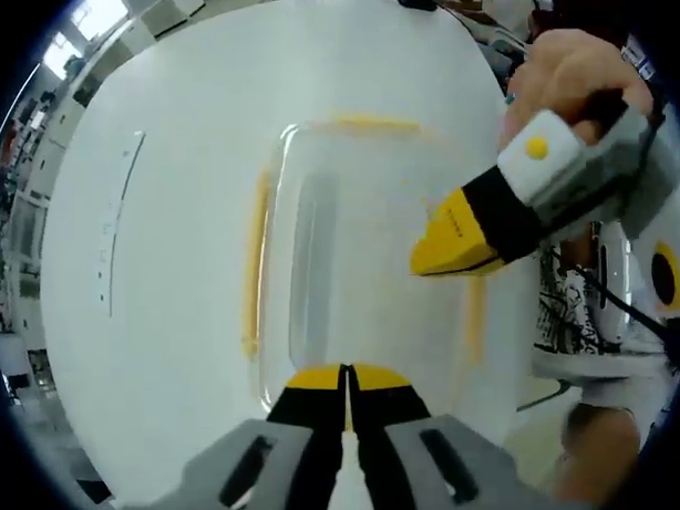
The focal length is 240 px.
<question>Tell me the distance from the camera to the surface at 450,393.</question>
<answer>Roughly 177mm from the viewpoint.</answer>
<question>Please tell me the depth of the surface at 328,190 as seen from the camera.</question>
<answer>The camera is 203mm from the surface at 328,190.</answer>
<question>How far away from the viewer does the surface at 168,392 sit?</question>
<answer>Somewhere near 185mm.</answer>
